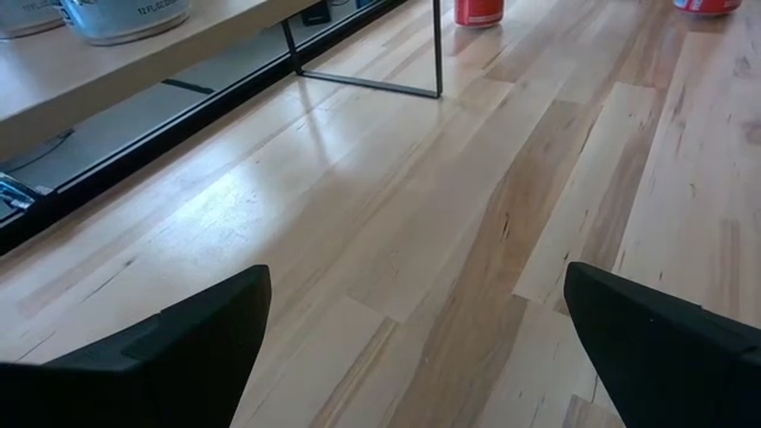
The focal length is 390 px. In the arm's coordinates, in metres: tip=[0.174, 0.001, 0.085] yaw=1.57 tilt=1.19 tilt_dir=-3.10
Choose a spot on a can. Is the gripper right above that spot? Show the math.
Can: pixel (109, 21)
Where the gripper would land: (431, 422)
Error right in the picture ≈ -0.127 m
Error up in the picture ≈ 0.116 m
Picture right, in the arm's axes = (cos(yaw), sin(yaw)) = (cos(1.57), sin(1.57)) = (0.001, 1.000)
Picture up, in the arm's axes = (-sin(yaw), cos(yaw)) = (-1.000, 0.001)
Move = error right * picture right + error up * picture up = -0.127 * (0.001, 1.000) + 0.116 * (-1.000, 0.001) = (-0.116, -0.127) m
Goal = tip + move = (0.174, 0.001) + (-0.116, -0.127) = (0.058, -0.126) m
Length of the move = sqrt((-0.116)^2 + (-0.127)^2) = 0.172 m
Lined up (within 0.02 m)? 0.172 >= 0.02, so no
